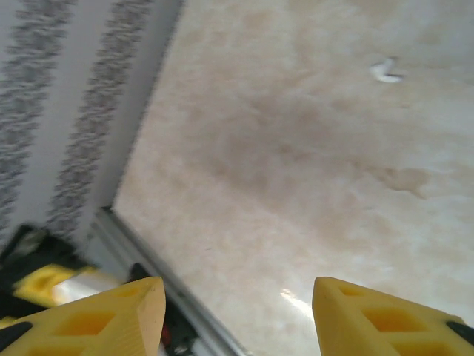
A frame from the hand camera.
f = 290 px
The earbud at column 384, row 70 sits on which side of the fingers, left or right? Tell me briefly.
To grasp the earbud at column 384, row 70, the jaws have to slide right.
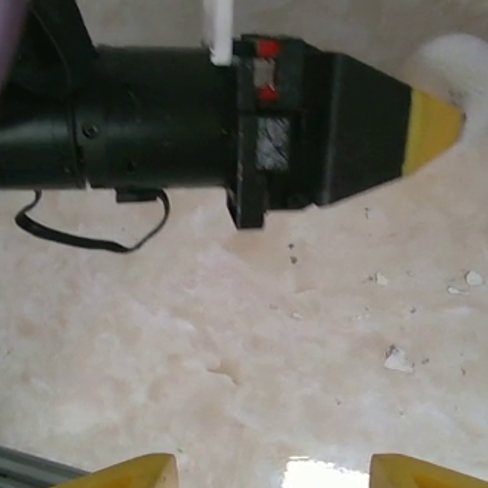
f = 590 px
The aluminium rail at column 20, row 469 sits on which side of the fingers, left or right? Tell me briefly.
To grasp the aluminium rail at column 20, row 469, the jaws have to slide left.
